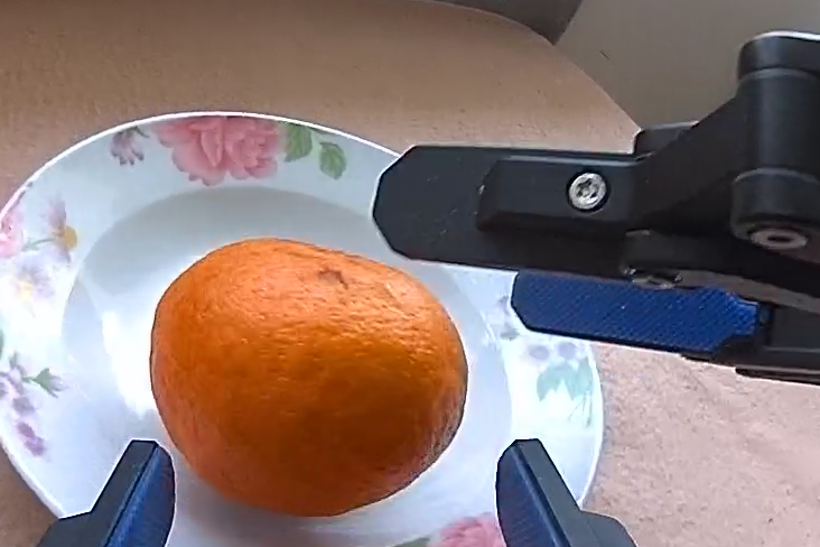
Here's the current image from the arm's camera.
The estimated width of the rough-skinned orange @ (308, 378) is 6 centimeters.
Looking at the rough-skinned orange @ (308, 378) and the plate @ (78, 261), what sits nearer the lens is the rough-skinned orange.
